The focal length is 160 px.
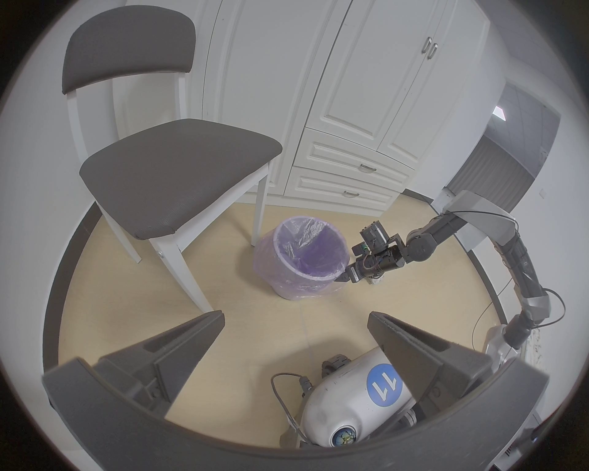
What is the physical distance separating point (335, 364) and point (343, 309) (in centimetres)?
26.1

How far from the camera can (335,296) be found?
0.628m

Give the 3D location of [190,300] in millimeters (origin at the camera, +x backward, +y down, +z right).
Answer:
(-459, 217, -351)

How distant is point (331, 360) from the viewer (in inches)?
15.00

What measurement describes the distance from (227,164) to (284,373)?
1.857ft

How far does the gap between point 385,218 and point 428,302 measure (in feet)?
2.337

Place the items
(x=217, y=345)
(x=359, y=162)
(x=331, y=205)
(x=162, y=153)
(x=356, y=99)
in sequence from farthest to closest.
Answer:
(x=331, y=205) → (x=359, y=162) → (x=356, y=99) → (x=217, y=345) → (x=162, y=153)

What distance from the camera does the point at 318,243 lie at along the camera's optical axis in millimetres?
529

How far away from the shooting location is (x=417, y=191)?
5.802ft

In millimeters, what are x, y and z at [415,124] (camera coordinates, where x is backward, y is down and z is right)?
(-582, -572, 619)

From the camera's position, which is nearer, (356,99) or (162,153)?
(162,153)

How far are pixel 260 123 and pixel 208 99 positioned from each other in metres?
0.213

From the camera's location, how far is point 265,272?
44.9 centimetres

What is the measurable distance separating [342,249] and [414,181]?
1.915m

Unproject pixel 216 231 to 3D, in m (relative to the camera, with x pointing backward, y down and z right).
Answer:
(-0.666, -0.020, -0.348)

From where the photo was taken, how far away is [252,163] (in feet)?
0.893

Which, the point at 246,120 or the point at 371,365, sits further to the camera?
the point at 246,120

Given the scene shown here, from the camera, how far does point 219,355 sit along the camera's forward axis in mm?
380

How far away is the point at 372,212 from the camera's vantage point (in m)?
1.085

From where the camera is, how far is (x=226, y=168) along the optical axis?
228 millimetres

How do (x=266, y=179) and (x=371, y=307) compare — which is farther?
(x=371, y=307)

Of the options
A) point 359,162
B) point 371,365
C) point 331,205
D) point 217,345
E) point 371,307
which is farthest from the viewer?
point 331,205

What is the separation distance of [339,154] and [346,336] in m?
0.785
